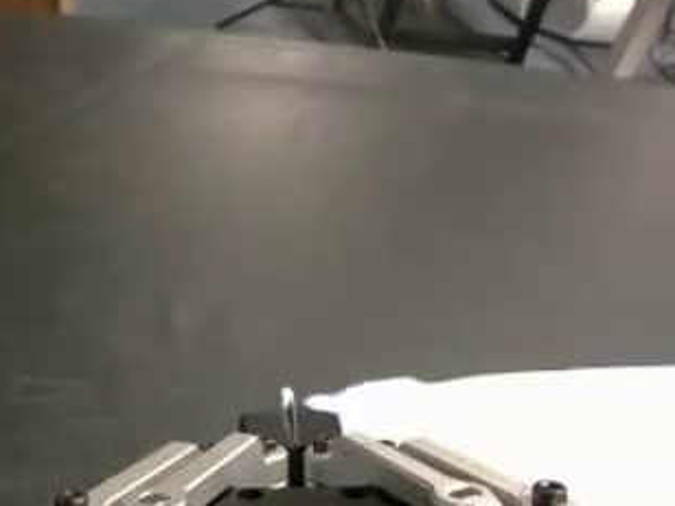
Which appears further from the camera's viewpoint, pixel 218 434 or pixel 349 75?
pixel 349 75

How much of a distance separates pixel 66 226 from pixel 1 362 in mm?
69

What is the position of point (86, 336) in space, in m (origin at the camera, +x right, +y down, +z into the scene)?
(-0.084, 0.028, 0.232)

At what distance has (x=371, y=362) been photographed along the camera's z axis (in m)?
0.257

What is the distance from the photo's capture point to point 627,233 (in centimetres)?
36.4

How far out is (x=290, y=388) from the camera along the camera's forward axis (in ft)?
0.773

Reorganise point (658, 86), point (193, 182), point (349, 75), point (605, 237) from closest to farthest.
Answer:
point (193, 182)
point (605, 237)
point (349, 75)
point (658, 86)

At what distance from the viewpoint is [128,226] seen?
277 mm

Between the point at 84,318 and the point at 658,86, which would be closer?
the point at 84,318

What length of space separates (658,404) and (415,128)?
0.184 m

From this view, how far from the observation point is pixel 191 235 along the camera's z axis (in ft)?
0.928

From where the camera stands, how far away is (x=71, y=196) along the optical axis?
11.07 inches

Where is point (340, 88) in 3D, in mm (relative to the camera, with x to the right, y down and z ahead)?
(0, -91, 403)

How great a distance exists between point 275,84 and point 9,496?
10.37 inches

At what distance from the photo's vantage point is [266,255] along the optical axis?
0.285m

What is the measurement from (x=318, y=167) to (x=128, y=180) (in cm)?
9.0

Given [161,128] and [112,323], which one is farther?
[161,128]

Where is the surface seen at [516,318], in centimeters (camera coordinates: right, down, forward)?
(6.9, 2.6, 29.5)

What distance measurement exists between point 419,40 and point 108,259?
223.0cm

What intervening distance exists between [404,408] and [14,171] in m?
0.181

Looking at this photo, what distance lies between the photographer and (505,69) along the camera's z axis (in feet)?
1.553

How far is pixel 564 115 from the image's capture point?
444 millimetres

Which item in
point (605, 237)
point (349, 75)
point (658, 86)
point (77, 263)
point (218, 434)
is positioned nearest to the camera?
point (218, 434)
